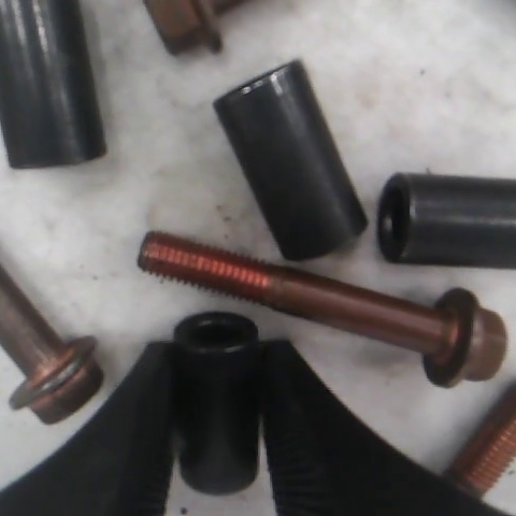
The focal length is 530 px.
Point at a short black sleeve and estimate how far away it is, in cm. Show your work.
Position in the image: (217, 403)
Edges: (217, 312), (217, 495)
Span in pixels = 495 - 312 = 183 px
Physical span ~ 3.7 cm
Distance = focal length * physical span / span in pixels = 530 * 3.7 / 183 = 10.7 cm
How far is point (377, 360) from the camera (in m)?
0.121
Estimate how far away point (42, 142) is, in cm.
9.0
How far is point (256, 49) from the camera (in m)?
0.101
